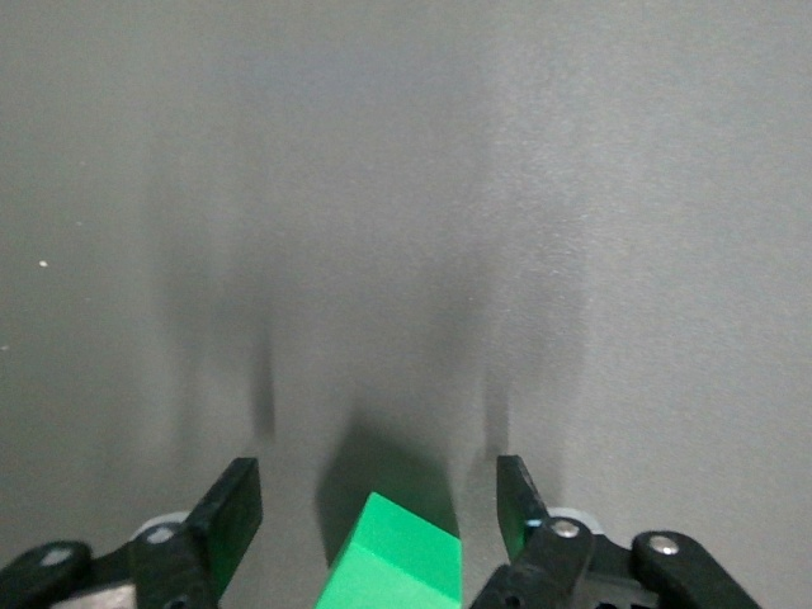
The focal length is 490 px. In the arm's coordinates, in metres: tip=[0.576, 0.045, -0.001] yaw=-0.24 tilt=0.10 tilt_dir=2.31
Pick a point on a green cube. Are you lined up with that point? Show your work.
Green cube: at (392, 557)
Spot straight below the gripper: (379, 495)
Gap right in the picture ≈ 0.008 m
Gap up in the picture ≈ -0.003 m
Picture right, in the arm's axes = (cos(yaw), sin(yaw)) = (cos(-0.24), sin(-0.24)) = (0.971, -0.238)
Picture up, in the arm's axes = (-sin(yaw), cos(yaw)) = (0.238, 0.971)
Move = gap right · picture right + gap up · picture up = 0.008 · (0.971, -0.238) + (-0.003) · (0.238, 0.971) = (0.007, -0.005) m
New position = tip + move = (0.576, 0.045) + (0.007, -0.005) = (0.583, 0.040) m
Distance to move = √(0.007² + (-0.005)²) = 0.009 m
Lined up (within 0.02 m)? 0.009 < 0.02, so yes
